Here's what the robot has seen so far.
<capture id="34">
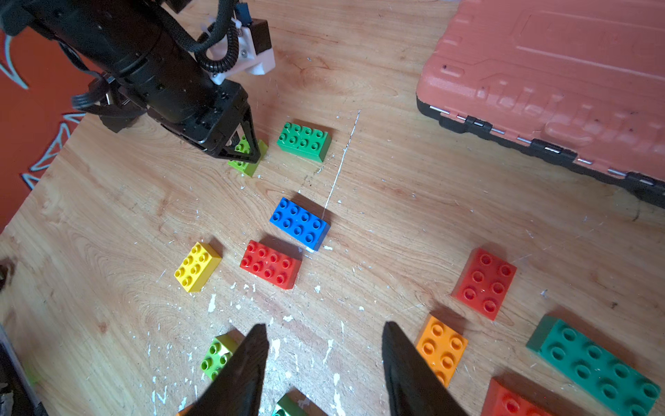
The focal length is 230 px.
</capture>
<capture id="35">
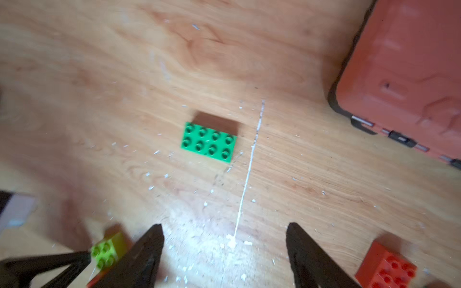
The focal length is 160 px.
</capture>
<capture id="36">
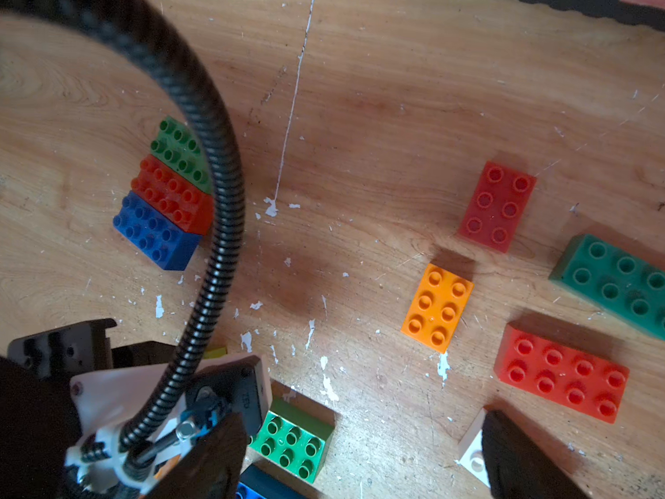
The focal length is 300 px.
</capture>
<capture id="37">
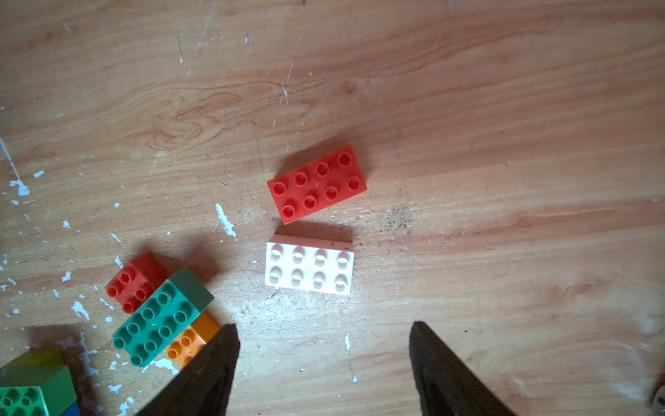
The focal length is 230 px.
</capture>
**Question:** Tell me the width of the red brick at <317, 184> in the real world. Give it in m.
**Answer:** 0.032 m

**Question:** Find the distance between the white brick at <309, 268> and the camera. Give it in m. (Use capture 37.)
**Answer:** 0.171 m

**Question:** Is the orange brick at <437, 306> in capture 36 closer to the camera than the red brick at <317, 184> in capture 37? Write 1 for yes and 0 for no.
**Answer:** 0

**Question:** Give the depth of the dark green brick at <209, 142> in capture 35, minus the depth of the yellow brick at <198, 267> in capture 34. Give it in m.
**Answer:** -0.094 m

